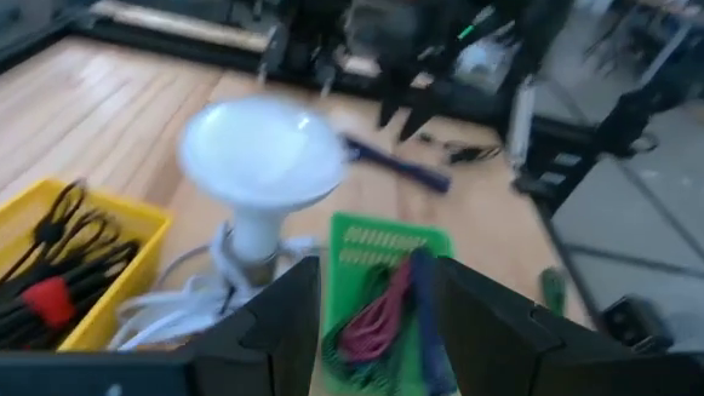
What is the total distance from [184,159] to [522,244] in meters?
0.415

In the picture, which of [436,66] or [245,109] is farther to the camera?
[436,66]

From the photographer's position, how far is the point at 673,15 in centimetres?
395.3

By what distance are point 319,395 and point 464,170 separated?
0.402 metres

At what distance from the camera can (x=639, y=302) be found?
367 mm

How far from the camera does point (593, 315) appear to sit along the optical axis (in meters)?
0.411

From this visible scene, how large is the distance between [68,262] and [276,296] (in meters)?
0.285

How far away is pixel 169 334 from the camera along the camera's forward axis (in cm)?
26.1

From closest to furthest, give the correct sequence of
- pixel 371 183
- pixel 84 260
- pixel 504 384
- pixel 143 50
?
pixel 504 384 → pixel 84 260 → pixel 371 183 → pixel 143 50

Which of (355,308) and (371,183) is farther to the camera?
(371,183)

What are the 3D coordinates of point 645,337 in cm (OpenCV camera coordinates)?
(26.1, 12.4, 34.8)

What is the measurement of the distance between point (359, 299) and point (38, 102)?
45.6cm

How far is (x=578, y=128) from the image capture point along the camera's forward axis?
760mm

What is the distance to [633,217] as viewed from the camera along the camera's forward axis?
2.314 meters

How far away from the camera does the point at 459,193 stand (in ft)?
1.756

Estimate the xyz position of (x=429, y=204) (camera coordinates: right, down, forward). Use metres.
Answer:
(0.098, 0.008, 0.501)

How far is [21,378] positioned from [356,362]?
0.216 meters

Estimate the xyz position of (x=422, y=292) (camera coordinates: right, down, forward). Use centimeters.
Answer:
(5.5, 7.5, 30.9)

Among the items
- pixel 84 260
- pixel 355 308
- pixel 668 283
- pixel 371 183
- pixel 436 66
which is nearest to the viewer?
pixel 84 260

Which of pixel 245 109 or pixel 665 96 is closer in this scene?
pixel 245 109

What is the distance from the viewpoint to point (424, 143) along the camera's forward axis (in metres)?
0.620

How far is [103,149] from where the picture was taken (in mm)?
434

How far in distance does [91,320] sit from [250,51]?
57.2 cm
